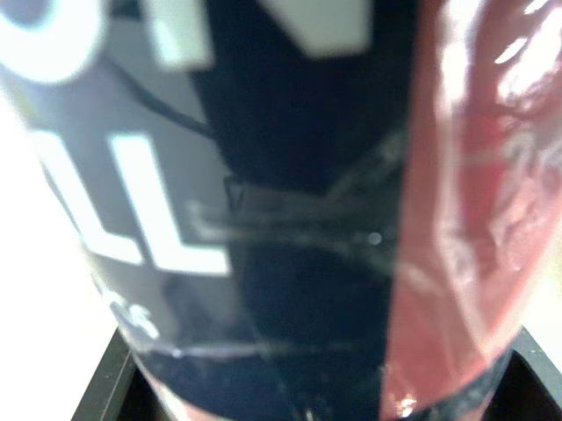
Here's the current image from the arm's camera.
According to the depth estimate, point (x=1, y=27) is 2.5 inches from the camera.
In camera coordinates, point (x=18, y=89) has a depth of 3.0 inches.
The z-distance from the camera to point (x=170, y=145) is 2.4 inches.
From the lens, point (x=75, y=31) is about 2.1 inches away.
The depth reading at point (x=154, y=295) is 3.0 inches.
